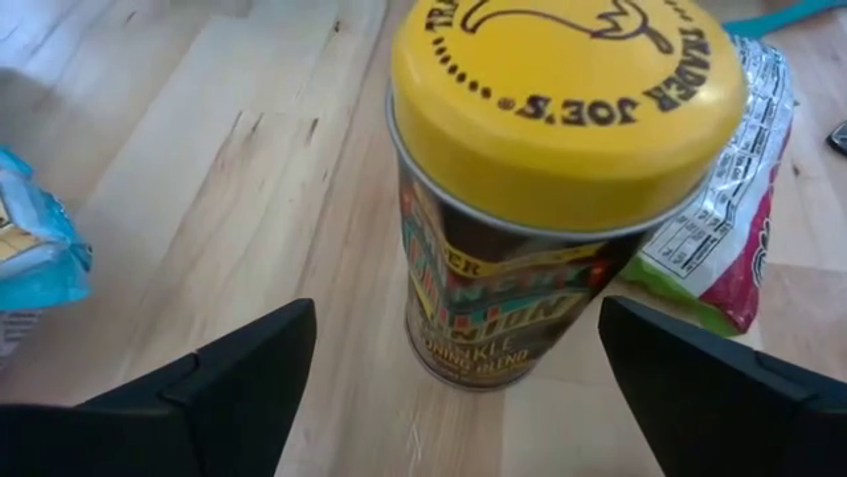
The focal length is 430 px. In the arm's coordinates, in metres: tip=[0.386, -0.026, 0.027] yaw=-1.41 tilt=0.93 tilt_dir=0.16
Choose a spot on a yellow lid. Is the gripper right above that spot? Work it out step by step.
Yellow lid: at (556, 172)
Where the gripper would land: (466, 317)
Offset right in the image ~ 0.004 m
Offset up in the image ~ -0.011 m (as if seen from straight overhead; perspective puts the point's pixel above the landing spot)
Image right, in the arm's axes = (cos(yaw), sin(yaw)) = (cos(-1.41), sin(-1.41)) = (0.160, -0.987)
Image up, in the arm's axes = (-sin(yaw), cos(yaw)) = (0.987, 0.160)
Move = offset right * image right + offset up * image up = 0.004 * (0.160, -0.987) + (-0.011) * (0.987, 0.160) = (-0.010, -0.006) m
New position = tip + move = (0.386, -0.026) + (-0.010, -0.006) = (0.376, -0.032) m
Length of the move = sqrt((-0.010)**2 + (-0.006)**2) = 0.012 m
Lined up (within 0.02 m)? 0.012 < 0.02, so yes
